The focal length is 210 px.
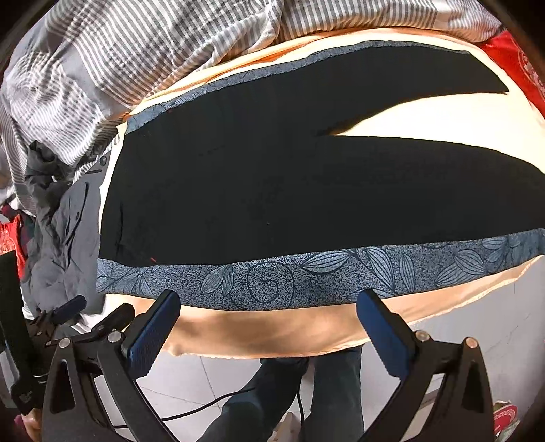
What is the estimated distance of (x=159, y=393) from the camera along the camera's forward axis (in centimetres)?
85.3

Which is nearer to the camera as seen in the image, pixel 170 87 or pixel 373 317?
pixel 373 317

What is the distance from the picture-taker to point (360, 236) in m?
0.20

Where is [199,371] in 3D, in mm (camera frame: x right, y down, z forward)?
(-343, 690, 808)

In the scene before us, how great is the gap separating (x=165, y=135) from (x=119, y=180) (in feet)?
0.39

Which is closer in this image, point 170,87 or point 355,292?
point 355,292

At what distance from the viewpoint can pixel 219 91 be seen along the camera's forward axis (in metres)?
0.28

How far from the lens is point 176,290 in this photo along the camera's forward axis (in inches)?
9.32

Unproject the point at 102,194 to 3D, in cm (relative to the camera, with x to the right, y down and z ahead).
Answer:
(-33.8, -7.3, 31.9)

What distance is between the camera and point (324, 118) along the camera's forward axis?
23.6 centimetres

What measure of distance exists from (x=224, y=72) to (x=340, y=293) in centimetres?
41.6

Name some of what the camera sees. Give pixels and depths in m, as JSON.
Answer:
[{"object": "pants", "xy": [307, 190], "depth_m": 0.223}]

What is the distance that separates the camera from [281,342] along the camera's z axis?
0.728 ft

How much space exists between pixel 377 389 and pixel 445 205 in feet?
3.02

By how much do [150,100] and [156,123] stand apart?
9.9cm

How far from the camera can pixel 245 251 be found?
0.23m

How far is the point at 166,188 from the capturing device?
0.872ft

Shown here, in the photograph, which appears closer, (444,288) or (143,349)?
(143,349)
